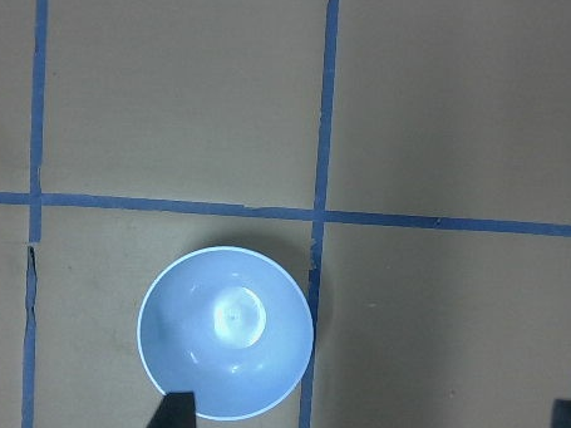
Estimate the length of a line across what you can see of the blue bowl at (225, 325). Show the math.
True size ≈ 14.0 cm
Opposite edges: (152, 286), (300, 377)
Apparent size = √((300 - 152)² + (377 - 286)²) = 174 px
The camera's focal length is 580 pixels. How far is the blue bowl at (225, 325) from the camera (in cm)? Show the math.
Distance from the camera = focal length × true size / apparent size = 580 × 14.0 / 174 = 46.7 cm
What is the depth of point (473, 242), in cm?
49.9
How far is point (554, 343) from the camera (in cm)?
50.4
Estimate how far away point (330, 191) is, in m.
0.50
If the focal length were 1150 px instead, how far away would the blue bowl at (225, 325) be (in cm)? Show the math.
Distance from the camera = focal length × true size / apparent size = 1150 × 14.0 / 174 = 92.5 cm
